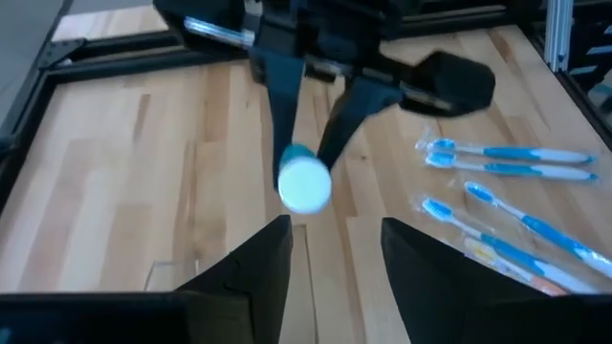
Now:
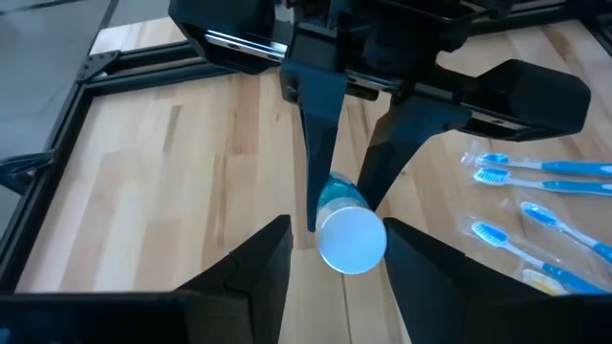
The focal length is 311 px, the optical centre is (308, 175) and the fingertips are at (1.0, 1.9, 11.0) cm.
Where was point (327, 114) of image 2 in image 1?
[289, 91]
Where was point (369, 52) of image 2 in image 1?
[323, 40]
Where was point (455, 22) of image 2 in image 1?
[390, 16]
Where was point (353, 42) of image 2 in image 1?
[310, 32]
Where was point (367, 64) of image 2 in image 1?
[321, 51]
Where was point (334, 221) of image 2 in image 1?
[292, 173]
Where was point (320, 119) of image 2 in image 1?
[283, 96]
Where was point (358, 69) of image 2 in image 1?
[314, 55]
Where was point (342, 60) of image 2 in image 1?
[301, 47]
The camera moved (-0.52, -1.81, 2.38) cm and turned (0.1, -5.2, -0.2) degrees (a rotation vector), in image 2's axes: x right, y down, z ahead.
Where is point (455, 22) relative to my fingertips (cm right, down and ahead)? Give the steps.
Same point in image 1: (390, 16)
Lens distortion: small
Corrected for the turn = (390, 16) rotated by (-0.1, 5.2, 0.2) degrees = (422, 12)
Disparity in x = 422 - 455 = -33 px
Pixels from centre = 422 - 308 = 114 px
Depth = (focal length * move right - pixels from centre * move ahead) / disparity = (311 * (-0.52) - 114 * 2.38) / (-33) = (-161.72 - 271.32) / (-33) = -433.04 / (-33) = 13.1 cm
Right of the camera = (x - centre x) * depth / focal length = (455 - 308) * 13.1 / 311 = 6.2 cm
Down from the camera = (y - centre y) * depth / focal length = (22 - 175) * 13.1 / 311 = -6.4 cm
From the fingertips = (right, down, depth) - fingertips = (6.2, -6.4, 13.1) - (1.0, 1.9, 11.0) = (5.2, -8.3, 2.1) cm
Between the fingers? no
